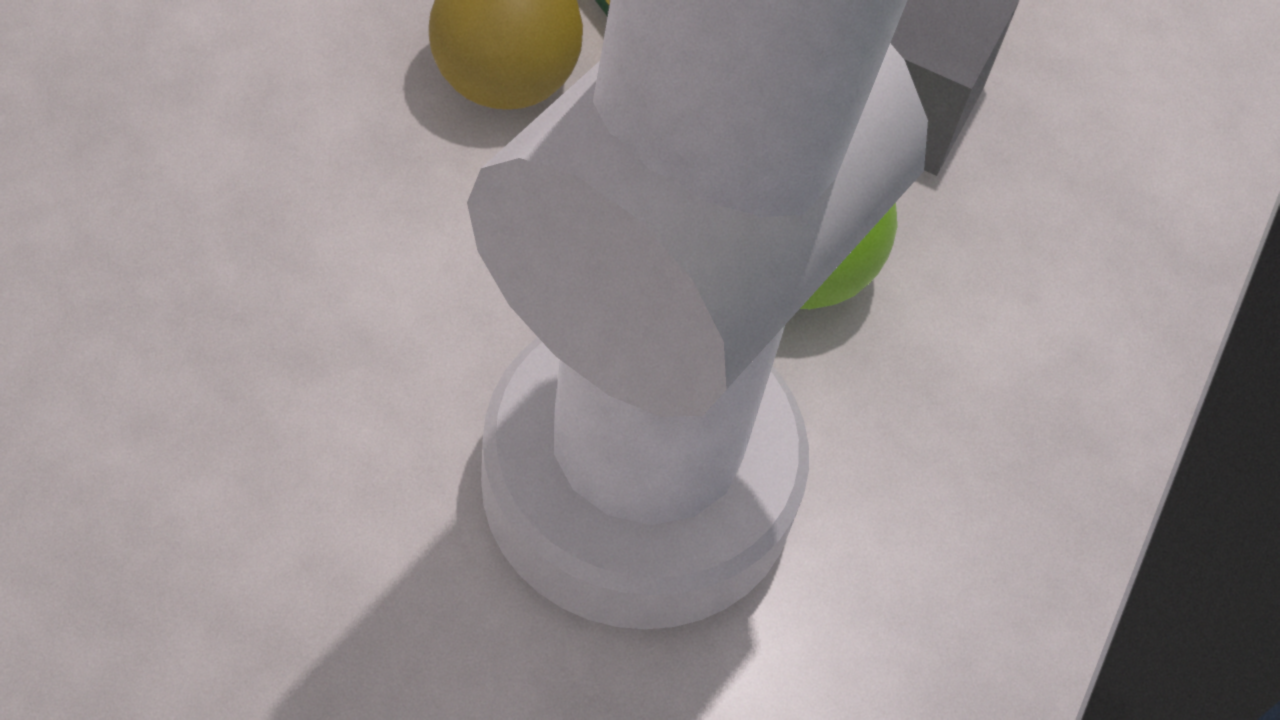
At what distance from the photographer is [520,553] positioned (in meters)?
0.53

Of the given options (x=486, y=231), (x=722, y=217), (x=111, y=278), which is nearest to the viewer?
(x=722, y=217)

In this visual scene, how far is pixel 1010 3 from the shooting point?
0.63m

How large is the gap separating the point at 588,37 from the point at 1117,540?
0.907ft

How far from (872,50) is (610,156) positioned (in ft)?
0.21

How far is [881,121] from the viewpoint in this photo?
0.41 meters

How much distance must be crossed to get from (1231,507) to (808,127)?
136.7cm

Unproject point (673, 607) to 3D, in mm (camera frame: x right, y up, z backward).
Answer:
(10, -76, -527)

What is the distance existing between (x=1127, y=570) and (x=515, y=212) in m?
0.27

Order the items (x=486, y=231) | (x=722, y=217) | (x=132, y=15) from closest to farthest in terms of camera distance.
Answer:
(x=722, y=217)
(x=486, y=231)
(x=132, y=15)

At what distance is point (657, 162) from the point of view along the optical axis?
1.238 ft

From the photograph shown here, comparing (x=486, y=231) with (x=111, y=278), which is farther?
(x=111, y=278)

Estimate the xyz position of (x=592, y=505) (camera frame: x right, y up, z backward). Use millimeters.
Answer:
(-15, -45, -526)

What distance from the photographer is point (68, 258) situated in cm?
59.5

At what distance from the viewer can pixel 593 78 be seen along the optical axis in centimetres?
41.1

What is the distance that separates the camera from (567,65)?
0.62m

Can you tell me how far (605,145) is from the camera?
38.3 centimetres

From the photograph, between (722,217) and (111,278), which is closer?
(722,217)

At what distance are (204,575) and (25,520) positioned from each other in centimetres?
6.0

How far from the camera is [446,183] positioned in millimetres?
627

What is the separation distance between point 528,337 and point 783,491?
4.52 inches

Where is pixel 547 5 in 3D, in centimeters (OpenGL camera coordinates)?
(-3.3, 12.6, -60.8)

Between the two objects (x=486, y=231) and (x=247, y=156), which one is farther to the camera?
(x=247, y=156)
